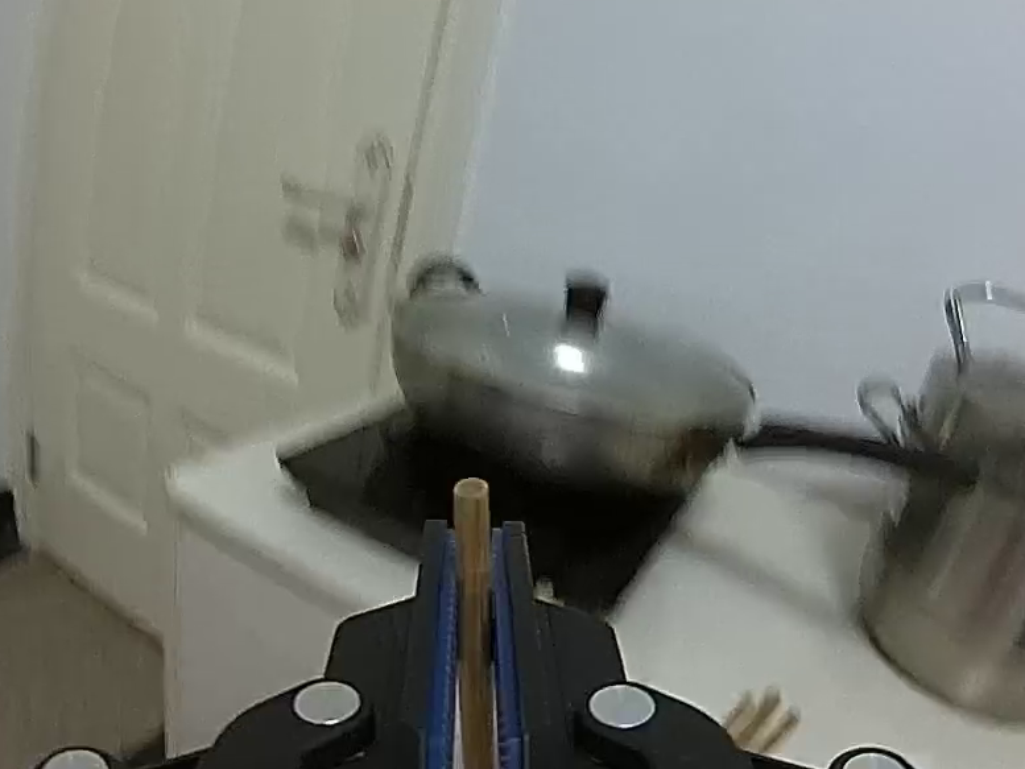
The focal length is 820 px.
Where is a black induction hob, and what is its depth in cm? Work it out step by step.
Position in the image: (384, 478)
Edge pixels: (300, 448), (647, 559)
Apparent size = √((647 - 300)² + (559 - 448)²) = 364 px
Real size ≈ 27.4 cm
Distance = focal length · real size / apparent size = 820 · 27.4 / 364 = 61.7 cm
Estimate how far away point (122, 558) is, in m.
1.443
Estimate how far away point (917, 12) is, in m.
0.701
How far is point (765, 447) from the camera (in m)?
0.523
